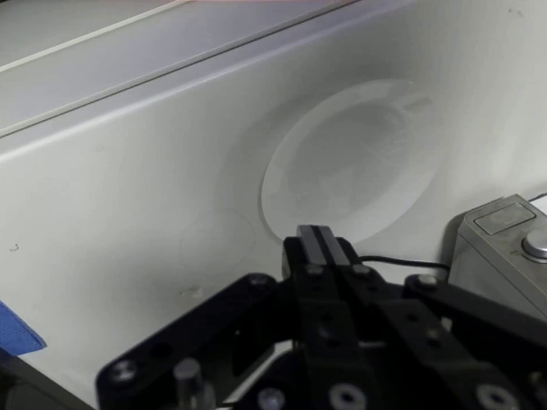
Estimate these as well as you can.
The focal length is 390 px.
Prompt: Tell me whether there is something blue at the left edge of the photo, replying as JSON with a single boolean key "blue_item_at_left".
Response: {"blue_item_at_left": true}

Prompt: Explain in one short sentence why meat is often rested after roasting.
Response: Resting lets the juices settle so the meat stays moist when it is cut.

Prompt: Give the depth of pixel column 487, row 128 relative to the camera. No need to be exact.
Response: 0.43 m.

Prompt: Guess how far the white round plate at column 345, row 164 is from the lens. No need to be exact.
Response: 0.38 m.

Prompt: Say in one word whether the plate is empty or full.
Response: Empty

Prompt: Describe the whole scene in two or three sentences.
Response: A black robotic gripper reaches in from the bottom of the view over a pale, slightly marked surface with a white plate on it. A grey device with a round knob and a dark cable sits at the right, and a bit of something blue shows at the left edge. A raised pale ledge or panel runs across the upper left.

